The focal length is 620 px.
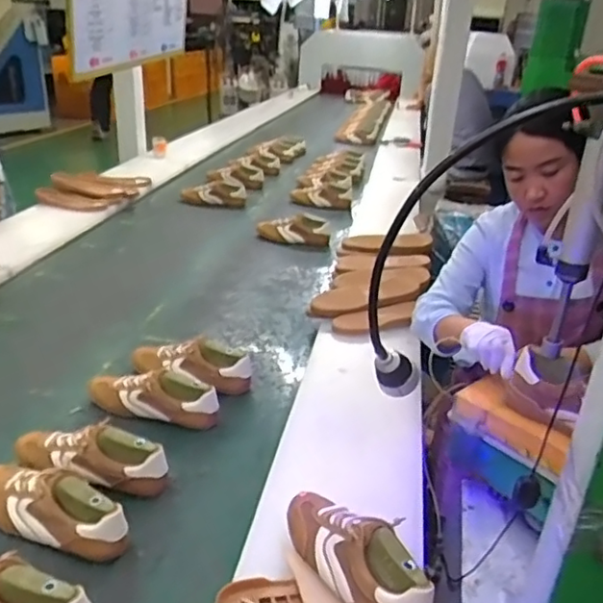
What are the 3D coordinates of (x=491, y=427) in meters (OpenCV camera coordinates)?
(0.318, 0.210, 1.004)

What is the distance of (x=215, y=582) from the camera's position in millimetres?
833

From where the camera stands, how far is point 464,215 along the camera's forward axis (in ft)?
6.655

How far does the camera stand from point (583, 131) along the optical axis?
0.859 meters

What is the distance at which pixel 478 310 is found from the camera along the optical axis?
56.74 inches

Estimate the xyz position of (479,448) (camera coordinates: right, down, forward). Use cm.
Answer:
(30.7, 25.3, 103.4)

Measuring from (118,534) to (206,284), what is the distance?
3.304 ft

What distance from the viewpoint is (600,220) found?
839 mm

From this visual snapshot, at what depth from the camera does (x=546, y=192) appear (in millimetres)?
1200

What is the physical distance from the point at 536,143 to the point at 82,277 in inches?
50.71

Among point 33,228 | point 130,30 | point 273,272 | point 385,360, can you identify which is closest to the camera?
point 385,360

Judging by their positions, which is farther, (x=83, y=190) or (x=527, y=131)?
(x=83, y=190)

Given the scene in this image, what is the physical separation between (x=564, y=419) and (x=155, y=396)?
721 mm

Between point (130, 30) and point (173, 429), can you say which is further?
point (130, 30)

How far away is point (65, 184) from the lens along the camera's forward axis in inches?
98.72

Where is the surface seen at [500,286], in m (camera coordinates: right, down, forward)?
(0.433, -0.033, 1.322)

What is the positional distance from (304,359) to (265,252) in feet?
2.715

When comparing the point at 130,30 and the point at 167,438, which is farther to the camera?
the point at 130,30

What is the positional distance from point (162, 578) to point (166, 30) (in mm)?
1408

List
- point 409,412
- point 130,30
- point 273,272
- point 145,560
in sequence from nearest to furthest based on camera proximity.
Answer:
point 145,560
point 409,412
point 130,30
point 273,272

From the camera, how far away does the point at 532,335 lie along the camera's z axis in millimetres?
1213

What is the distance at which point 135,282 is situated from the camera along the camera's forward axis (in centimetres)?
181.2

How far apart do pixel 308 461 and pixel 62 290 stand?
95.0cm
